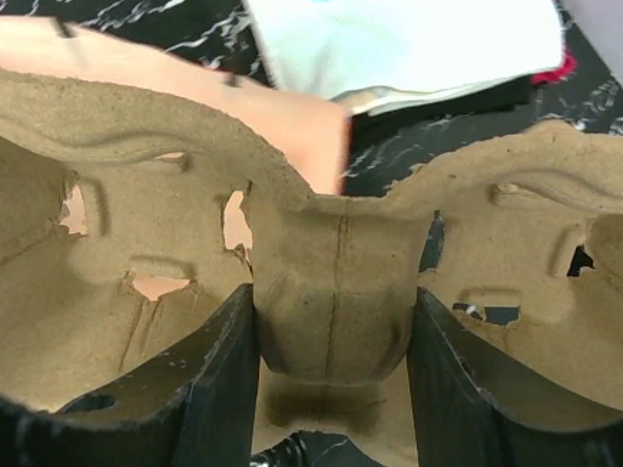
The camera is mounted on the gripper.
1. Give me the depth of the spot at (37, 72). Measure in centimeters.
Approx. 25.4 centimeters.
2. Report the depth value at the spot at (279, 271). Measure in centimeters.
Approx. 12.3 centimeters.
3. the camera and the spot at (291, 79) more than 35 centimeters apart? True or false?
True.
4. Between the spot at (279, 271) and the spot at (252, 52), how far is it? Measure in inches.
Approx. 17.6 inches.
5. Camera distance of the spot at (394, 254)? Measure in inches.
Approx. 4.7 inches.
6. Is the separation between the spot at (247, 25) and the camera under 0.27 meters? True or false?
False.
